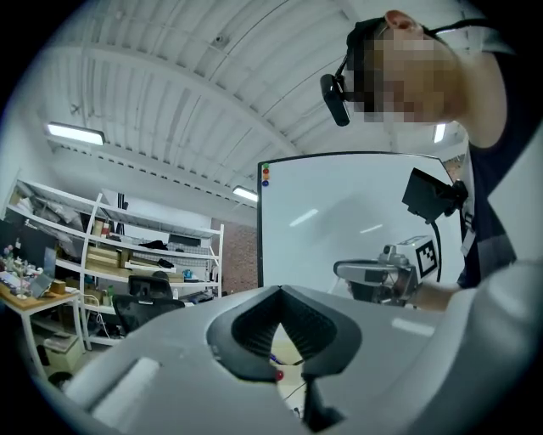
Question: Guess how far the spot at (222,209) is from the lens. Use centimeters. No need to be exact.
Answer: around 286 cm

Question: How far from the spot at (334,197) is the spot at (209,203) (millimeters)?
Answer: around 2759 mm

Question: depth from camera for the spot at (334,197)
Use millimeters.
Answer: around 456 mm

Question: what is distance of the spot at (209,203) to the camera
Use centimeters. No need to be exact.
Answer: around 265 cm

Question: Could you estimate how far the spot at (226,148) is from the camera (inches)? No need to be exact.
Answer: around 65 in

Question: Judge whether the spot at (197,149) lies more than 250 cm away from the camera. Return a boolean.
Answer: false

